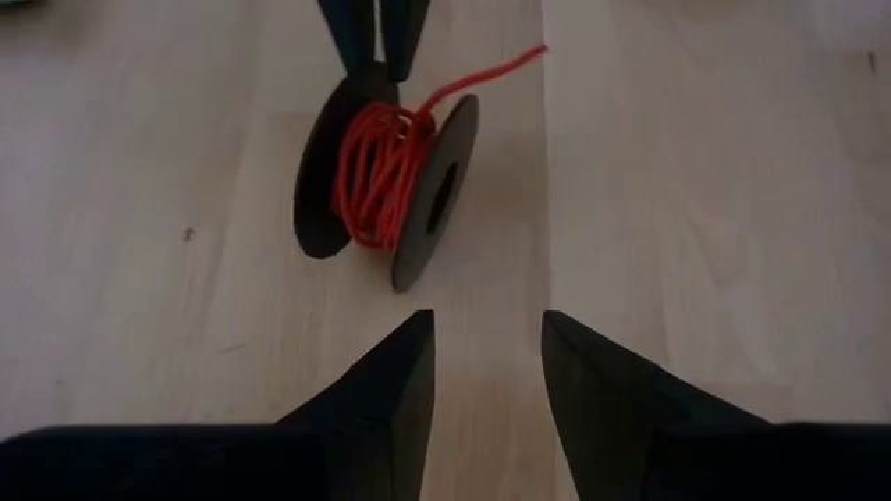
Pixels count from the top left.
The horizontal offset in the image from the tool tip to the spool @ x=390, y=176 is 2.7 cm left.
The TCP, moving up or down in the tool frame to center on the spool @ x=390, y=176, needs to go 3.2 cm up.
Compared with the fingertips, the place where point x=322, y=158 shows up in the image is higher.
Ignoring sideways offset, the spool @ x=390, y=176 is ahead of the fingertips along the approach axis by 3.7 cm.
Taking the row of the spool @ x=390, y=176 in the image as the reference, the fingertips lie below it.
